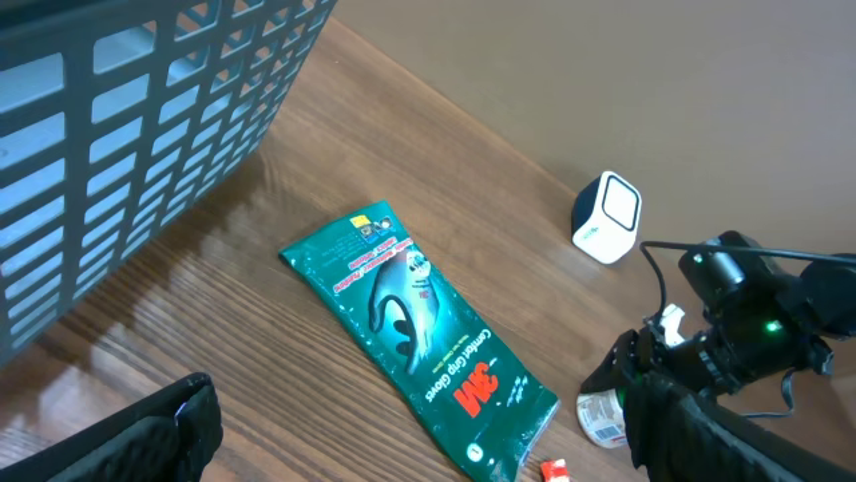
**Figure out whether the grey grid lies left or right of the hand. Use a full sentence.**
Measured against the claw, the grey grid lies left.

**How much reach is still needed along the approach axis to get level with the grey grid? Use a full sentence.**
The remaining forward travel before the fingers are even with the grey grid is 0.139 meters.

